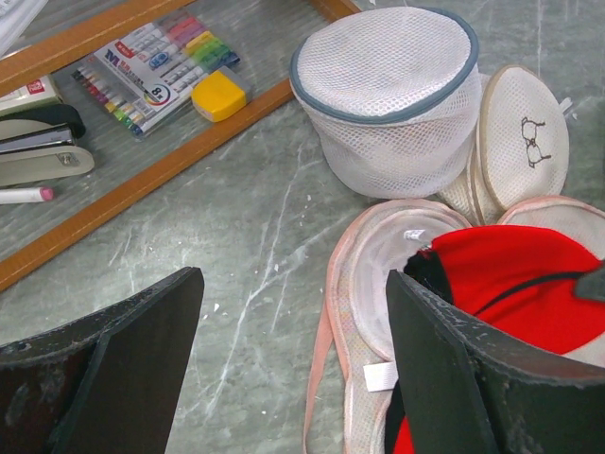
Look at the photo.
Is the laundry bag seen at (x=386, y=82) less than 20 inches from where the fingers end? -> Yes.
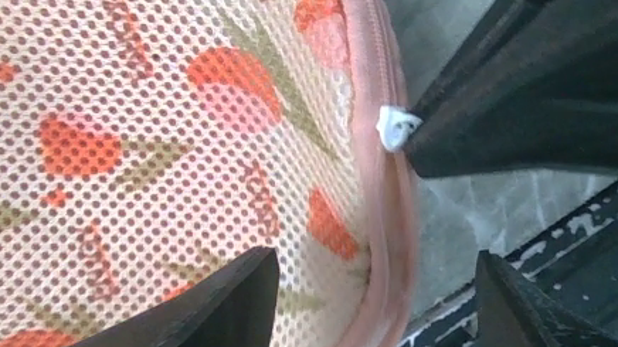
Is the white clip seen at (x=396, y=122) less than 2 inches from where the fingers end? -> Yes.
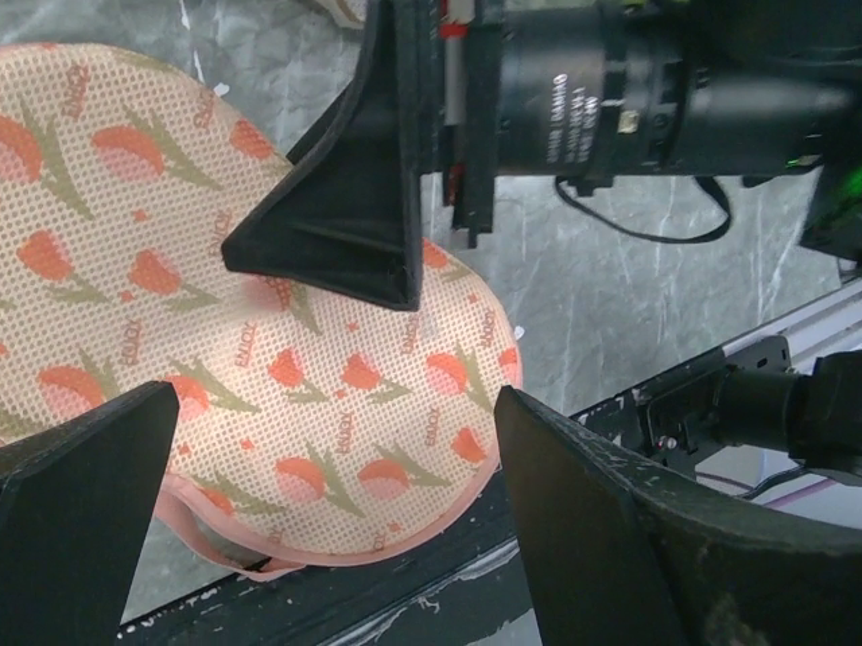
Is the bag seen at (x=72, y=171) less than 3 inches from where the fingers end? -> No.
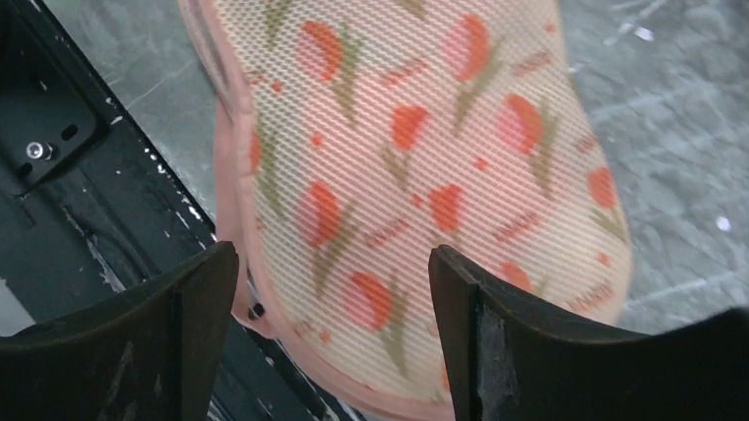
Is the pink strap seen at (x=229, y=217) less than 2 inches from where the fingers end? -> No.
